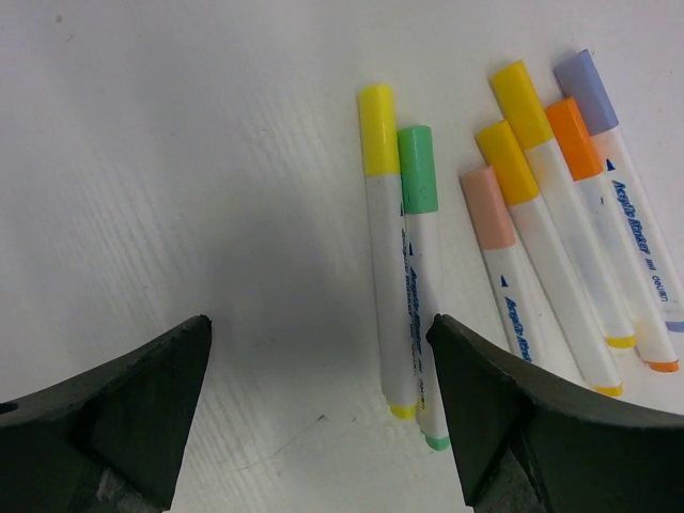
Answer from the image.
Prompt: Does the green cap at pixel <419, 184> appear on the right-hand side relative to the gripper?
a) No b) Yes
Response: b)

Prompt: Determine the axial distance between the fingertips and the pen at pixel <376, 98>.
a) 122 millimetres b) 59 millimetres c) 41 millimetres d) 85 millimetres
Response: b)

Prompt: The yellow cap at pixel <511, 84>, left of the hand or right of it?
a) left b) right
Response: b)

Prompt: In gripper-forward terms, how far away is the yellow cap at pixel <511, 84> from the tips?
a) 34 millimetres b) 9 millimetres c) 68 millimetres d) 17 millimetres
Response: c)

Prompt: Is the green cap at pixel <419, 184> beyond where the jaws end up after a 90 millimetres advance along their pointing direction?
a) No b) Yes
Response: a)

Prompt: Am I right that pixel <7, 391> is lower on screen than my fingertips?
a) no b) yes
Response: b)

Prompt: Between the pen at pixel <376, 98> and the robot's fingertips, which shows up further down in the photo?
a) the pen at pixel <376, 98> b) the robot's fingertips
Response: b)

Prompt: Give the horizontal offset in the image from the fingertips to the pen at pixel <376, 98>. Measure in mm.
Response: Right: 18 millimetres.

